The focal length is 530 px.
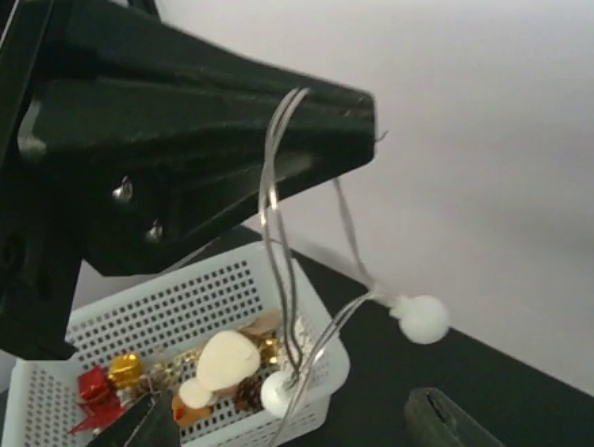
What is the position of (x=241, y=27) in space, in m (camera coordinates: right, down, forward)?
(-0.066, -0.230, 0.623)

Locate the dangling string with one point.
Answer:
(280, 396)

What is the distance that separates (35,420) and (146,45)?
0.561m

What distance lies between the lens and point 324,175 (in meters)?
0.141

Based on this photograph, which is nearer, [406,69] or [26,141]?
[26,141]

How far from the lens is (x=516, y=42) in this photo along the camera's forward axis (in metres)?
0.397

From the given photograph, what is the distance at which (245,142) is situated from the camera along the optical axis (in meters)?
0.124

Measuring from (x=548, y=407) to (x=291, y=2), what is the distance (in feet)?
1.607

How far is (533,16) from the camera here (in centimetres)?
37.8

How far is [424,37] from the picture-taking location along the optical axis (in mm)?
452

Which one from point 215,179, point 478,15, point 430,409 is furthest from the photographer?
point 478,15

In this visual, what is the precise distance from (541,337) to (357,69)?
0.331m

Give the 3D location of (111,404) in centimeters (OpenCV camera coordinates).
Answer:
(-22.7, 22.1, 63.4)

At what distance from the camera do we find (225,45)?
0.665 metres

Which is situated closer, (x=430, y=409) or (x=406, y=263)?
(x=430, y=409)

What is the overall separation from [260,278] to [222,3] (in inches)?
13.59

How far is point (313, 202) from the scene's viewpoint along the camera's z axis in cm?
72.4

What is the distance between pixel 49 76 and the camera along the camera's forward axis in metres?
0.121
